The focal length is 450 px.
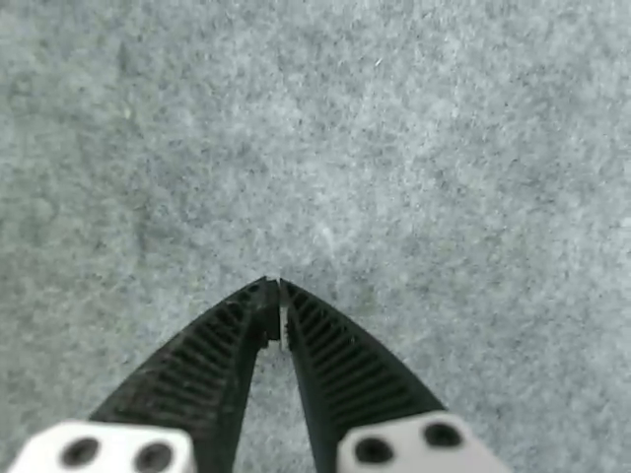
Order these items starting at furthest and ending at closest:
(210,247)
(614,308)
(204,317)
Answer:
1. (614,308)
2. (210,247)
3. (204,317)

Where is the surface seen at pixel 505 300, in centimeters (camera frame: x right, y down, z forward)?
(6.5, 2.3, 14.9)

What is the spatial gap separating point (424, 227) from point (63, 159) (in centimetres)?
10.6

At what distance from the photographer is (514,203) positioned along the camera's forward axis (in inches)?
5.79

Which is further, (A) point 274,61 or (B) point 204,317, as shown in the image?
(A) point 274,61

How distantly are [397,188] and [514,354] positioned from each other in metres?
0.069

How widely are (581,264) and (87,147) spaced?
159 mm

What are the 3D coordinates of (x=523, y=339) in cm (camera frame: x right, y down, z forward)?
(7.2, 3.7, 15.1)

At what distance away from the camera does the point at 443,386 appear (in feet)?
0.485

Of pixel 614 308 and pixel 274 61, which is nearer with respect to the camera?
pixel 274 61

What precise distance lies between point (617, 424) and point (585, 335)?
0.039m

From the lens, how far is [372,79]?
137mm

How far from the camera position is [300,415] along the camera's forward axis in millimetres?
138

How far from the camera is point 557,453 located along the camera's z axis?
0.523 ft

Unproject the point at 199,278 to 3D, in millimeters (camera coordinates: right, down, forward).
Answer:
(-32, 14, 130)

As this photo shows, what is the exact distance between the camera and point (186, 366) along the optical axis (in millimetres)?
94

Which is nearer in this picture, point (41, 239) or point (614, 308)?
point (41, 239)

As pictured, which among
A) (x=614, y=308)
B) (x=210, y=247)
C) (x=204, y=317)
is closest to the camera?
(x=204, y=317)

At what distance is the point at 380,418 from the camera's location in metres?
0.082

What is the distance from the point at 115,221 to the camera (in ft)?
0.409

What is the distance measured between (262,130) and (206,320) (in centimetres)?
5.7

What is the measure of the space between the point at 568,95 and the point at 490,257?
0.194 feet

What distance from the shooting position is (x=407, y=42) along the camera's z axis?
0.453ft
